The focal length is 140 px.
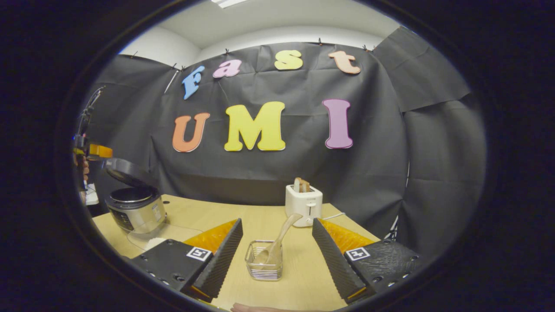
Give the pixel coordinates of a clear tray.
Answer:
(149,236)

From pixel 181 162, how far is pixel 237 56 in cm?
107.8

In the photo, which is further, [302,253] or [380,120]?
[380,120]

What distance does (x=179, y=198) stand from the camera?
755mm

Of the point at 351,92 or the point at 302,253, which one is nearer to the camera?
the point at 302,253

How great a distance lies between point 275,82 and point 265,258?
0.994m

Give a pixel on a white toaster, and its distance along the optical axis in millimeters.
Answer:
[303, 203], 504 millimeters

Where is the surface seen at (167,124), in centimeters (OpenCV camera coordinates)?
(-88.9, -31.8, 82.1)

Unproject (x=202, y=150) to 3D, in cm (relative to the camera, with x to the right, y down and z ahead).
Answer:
(-48.8, -6.3, 80.4)

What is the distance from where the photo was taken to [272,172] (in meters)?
0.766

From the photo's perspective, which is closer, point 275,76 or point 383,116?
point 383,116

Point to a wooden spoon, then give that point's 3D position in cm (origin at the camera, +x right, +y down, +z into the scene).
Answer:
[281, 238], at (0.5, 20.6, 27.6)

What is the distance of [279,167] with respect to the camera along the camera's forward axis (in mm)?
760

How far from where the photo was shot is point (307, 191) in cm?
58.4

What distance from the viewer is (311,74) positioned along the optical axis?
767mm

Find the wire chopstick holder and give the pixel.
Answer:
(263, 266)

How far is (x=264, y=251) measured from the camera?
0.856 feet

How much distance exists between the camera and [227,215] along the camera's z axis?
61.1cm

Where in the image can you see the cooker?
(135,210)

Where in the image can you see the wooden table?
[299,281]

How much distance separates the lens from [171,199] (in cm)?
68.6

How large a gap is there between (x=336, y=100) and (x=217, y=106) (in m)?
0.770

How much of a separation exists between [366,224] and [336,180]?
0.391 meters
